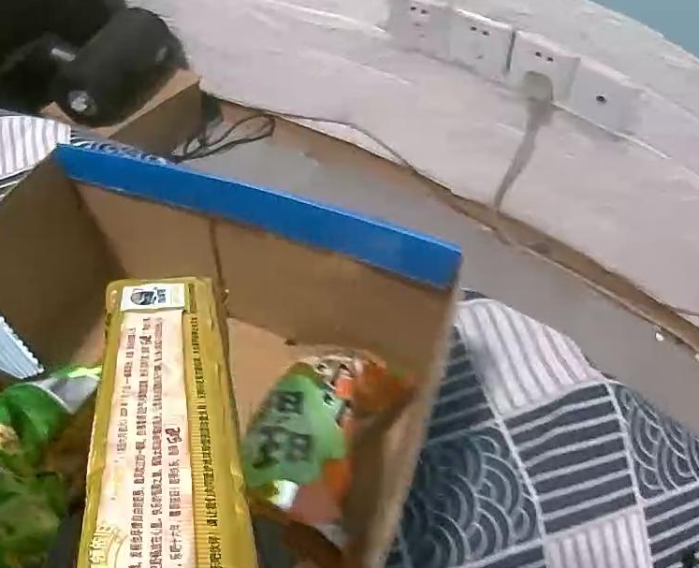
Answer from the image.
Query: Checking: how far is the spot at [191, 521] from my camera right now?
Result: About 0.088 m.
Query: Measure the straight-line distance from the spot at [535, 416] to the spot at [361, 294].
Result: About 0.122 m.
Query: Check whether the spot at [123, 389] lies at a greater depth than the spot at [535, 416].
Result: No.
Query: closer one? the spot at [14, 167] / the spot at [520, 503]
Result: The spot at [520, 503].
